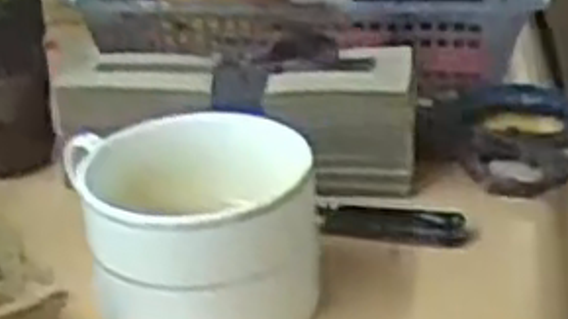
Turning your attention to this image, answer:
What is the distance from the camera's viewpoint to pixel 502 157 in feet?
1.807

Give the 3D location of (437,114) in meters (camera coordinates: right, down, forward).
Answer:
(0.074, -0.022, 0.591)

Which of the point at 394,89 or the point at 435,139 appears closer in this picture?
the point at 394,89

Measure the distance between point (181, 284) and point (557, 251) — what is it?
168 mm

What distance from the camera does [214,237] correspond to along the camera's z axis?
1.342 ft

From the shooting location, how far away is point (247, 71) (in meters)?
0.543

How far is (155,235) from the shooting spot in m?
0.408

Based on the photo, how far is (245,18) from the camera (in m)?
0.604

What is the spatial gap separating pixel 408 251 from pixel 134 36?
19.9 centimetres

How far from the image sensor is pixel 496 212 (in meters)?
0.516

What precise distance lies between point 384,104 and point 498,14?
100 mm

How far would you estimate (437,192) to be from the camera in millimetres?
531

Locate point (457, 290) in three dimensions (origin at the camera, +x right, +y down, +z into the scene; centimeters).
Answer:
(6.8, 5.1, 48.1)

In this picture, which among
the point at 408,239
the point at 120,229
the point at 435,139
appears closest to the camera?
the point at 120,229

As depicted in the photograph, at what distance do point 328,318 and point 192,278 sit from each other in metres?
0.064

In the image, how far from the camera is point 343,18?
60.0 centimetres

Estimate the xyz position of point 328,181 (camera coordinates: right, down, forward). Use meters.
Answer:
(0.019, 0.009, 0.540)

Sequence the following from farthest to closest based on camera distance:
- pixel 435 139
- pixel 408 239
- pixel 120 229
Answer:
pixel 435 139, pixel 408 239, pixel 120 229

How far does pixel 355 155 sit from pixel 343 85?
33mm

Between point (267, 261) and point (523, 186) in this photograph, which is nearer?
point (267, 261)

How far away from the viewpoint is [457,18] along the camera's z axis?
58.8 centimetres

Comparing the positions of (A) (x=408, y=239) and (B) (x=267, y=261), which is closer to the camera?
(B) (x=267, y=261)
